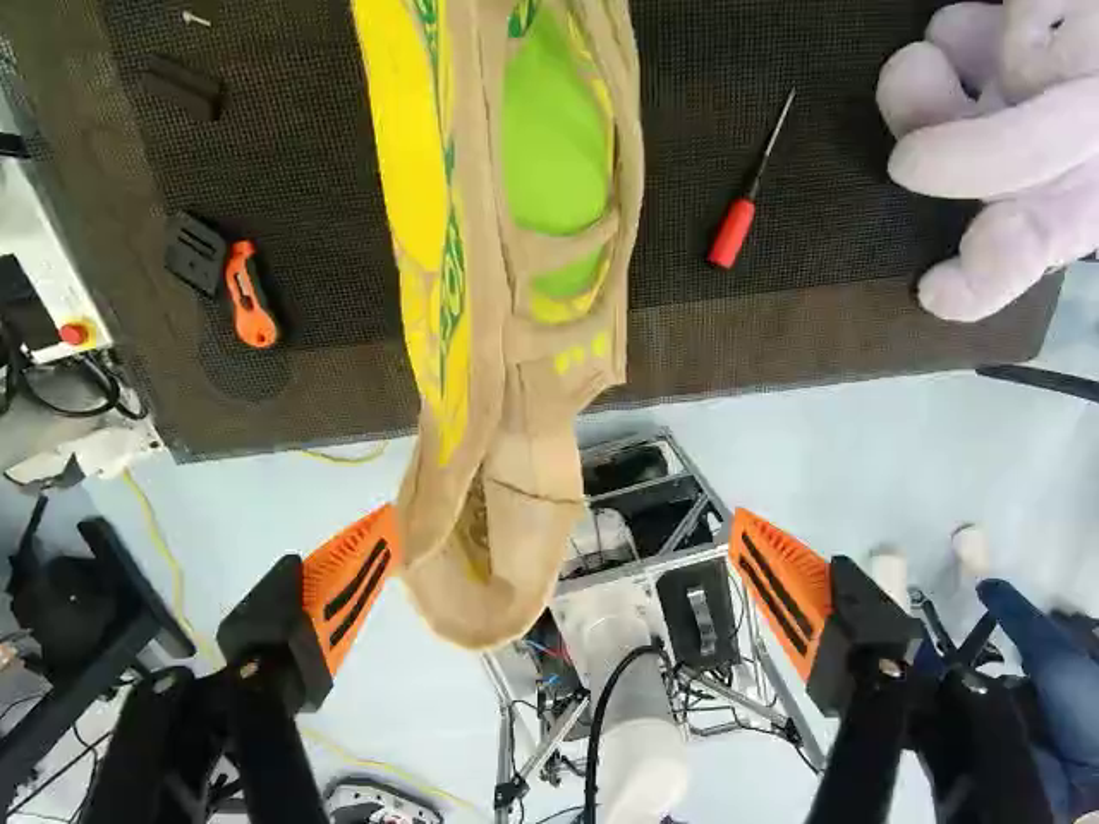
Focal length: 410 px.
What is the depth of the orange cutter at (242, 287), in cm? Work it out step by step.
Physical size: about 10.0 cm
Opposite edges: (231, 247), (261, 349)
Size in pixels = sqrt((261 - 231)^2 + (349 - 247)^2) = 106 px
Distance from the camera = focal length * physical size / size in pixels = 410 * 10.0 / 106 = 38.7 cm
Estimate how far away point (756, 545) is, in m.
0.16
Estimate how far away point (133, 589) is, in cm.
128.8
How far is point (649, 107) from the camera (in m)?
0.38
